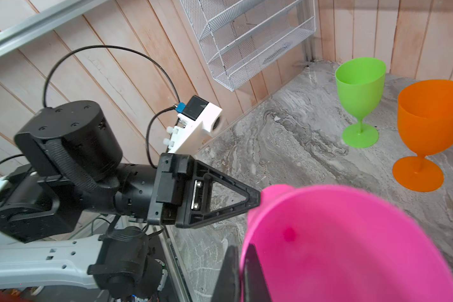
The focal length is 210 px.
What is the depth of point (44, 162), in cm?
20.0
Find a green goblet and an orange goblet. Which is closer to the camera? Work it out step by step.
Green goblet: pixel (361, 74), depth ≈ 43.3 cm
Orange goblet: pixel (436, 103), depth ≈ 33.0 cm
Comparison: 33.0 < 43.3
Closer to the camera: orange goblet
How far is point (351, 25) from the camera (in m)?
0.649
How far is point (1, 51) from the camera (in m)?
0.397
